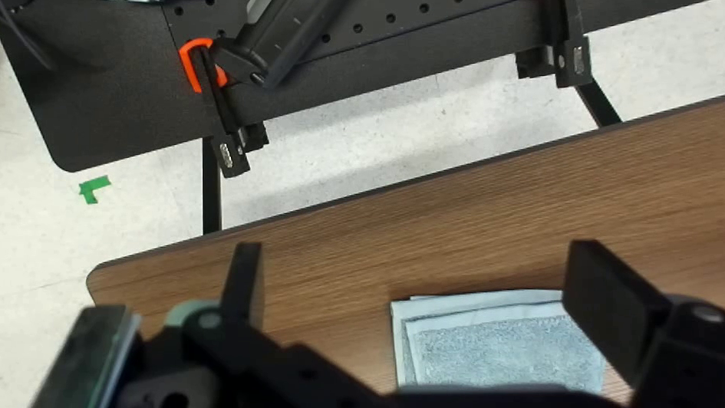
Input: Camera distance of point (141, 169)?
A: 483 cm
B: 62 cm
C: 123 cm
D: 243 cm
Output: C
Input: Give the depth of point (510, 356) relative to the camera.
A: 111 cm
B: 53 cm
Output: B
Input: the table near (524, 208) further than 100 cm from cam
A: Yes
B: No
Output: B
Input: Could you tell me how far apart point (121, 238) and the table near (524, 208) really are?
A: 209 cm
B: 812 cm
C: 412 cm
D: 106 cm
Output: D
